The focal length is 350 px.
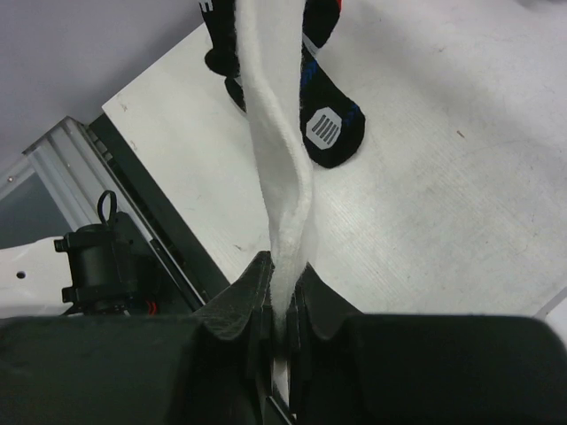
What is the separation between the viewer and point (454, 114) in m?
0.45

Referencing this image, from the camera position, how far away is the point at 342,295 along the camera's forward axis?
41.8 centimetres

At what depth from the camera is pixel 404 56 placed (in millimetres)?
474

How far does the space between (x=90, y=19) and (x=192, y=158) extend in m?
0.22

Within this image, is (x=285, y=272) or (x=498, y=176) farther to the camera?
(x=498, y=176)

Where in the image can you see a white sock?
[276, 169]

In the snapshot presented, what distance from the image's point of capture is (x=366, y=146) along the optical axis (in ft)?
1.49

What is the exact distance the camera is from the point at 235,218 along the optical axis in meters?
0.46

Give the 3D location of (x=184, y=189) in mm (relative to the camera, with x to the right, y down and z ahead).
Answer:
(-134, -31, 484)

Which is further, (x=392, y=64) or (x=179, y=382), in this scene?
(x=392, y=64)

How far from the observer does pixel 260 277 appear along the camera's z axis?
0.11m

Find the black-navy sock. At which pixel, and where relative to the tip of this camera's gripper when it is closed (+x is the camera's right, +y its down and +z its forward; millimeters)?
(330, 133), offset (60, -111, 265)

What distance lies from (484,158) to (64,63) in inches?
22.19

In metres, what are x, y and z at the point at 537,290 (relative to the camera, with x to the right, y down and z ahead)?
(0.285, 0.089, 0.384)

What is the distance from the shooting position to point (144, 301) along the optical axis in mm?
436

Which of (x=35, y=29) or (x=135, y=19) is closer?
(x=35, y=29)

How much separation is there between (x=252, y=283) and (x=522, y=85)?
495mm

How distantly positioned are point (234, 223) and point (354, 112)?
20.7 centimetres

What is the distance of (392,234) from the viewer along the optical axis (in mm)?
424
